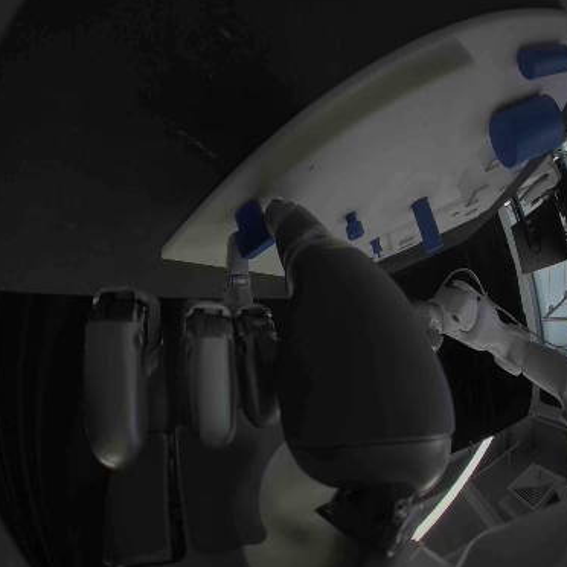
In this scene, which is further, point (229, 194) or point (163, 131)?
point (229, 194)

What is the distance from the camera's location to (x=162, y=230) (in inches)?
5.27

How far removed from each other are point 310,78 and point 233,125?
39 mm

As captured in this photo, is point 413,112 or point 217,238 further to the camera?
point 217,238

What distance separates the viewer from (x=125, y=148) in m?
0.07

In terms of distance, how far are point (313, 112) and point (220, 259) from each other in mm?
143

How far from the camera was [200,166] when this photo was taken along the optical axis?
0.323 ft

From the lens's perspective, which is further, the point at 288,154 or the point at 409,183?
the point at 409,183

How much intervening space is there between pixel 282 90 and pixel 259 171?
0.04 meters

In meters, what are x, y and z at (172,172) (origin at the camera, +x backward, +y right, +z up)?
(-0.095, -0.060, 0.048)

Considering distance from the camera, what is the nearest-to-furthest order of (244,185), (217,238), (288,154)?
1. (288,154)
2. (244,185)
3. (217,238)

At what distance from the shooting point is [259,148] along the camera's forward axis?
0.10m

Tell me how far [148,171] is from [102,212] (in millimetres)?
45

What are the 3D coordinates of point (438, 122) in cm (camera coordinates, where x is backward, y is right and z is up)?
(-7.4, 7.9, 6.5)

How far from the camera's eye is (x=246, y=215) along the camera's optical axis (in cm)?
12.9

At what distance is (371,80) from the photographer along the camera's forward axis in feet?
0.22

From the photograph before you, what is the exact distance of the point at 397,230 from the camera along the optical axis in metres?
0.25

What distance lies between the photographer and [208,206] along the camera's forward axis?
0.12 metres

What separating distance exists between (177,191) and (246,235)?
0.161 feet

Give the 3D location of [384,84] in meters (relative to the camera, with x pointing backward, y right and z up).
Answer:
(-0.065, 0.044, 0.068)

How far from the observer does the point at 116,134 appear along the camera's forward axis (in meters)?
0.06

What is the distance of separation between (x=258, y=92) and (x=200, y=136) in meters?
0.03

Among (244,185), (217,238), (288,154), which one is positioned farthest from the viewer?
(217,238)
